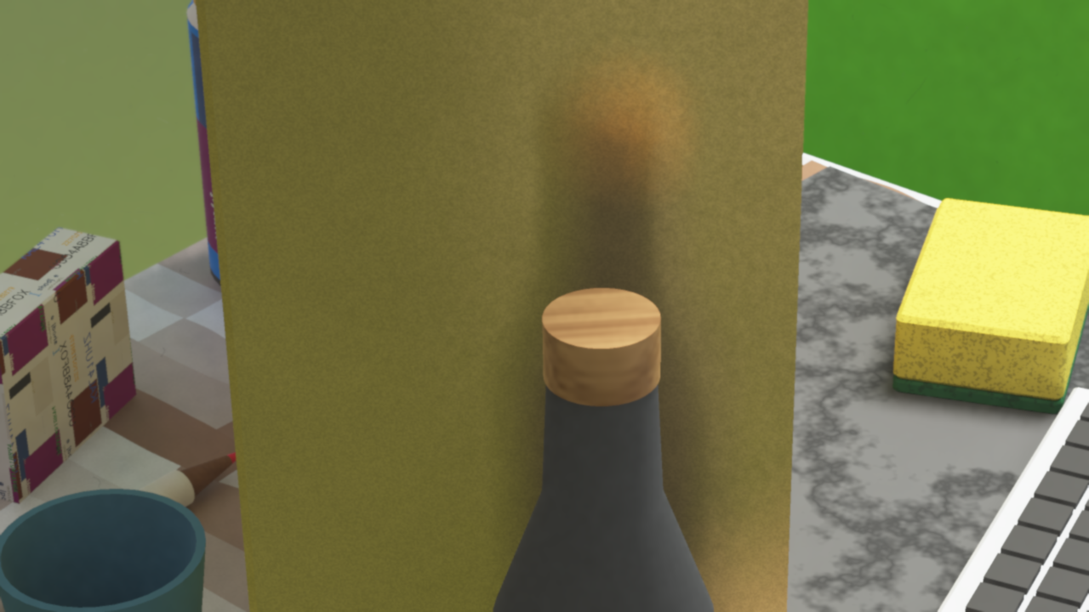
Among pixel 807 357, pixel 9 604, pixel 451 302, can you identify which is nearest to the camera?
pixel 451 302

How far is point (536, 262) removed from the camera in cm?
75.2

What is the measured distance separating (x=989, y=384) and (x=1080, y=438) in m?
0.056

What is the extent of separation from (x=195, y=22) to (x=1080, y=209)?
0.577 meters

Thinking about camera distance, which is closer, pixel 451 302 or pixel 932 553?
pixel 451 302

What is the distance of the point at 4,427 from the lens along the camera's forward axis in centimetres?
101.5

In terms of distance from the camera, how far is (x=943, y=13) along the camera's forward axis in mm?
1488

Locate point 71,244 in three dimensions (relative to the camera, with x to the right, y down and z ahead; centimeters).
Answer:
(-18.3, -2.4, 105.8)

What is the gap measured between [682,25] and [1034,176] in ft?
2.667

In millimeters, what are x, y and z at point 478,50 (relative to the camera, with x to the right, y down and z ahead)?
(-17, -67, 721)

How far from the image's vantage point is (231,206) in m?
0.749

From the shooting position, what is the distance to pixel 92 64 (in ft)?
9.250

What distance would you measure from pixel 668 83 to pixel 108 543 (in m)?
0.287

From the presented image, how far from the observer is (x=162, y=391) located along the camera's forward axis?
1.100 meters

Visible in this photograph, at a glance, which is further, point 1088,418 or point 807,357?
point 807,357

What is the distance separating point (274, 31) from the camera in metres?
0.721

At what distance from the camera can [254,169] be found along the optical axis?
74.3 centimetres

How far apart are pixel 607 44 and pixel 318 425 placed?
5.78 inches

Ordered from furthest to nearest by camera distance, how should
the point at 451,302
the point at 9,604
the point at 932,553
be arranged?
the point at 932,553
the point at 9,604
the point at 451,302

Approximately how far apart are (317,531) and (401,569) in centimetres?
2.7

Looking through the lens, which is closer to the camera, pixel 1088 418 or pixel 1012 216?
pixel 1088 418

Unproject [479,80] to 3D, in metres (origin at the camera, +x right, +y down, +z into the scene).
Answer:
(-0.017, -0.060, 0.725)

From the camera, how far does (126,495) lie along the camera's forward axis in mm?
895
